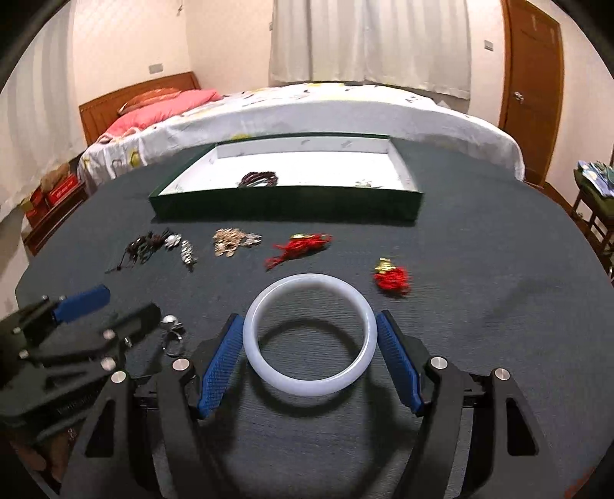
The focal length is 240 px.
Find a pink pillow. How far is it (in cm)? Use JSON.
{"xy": [133, 122], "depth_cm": 86.5}
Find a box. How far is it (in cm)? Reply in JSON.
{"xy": [331, 177], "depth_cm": 30.5}
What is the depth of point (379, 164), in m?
0.33
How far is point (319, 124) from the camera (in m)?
0.55
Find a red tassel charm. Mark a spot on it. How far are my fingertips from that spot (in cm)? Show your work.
Where the fingertips would meet: pixel (312, 322), depth ≈ 12.9 cm
Red tassel charm: pixel (393, 279), depth ≈ 16.1 cm
Ahead = object depth − fingertip depth = 16.1 − 12.9 = 3.2 cm
Right of the fingertips ≈ 5.8 cm
Down from the fingertips ≈ -2.1 cm
Straight-line distance = √(ahead² + right² + down²) = √(3.2² + 5.8² + (-2.1)²) = 6.9 cm
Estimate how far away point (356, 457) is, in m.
0.09
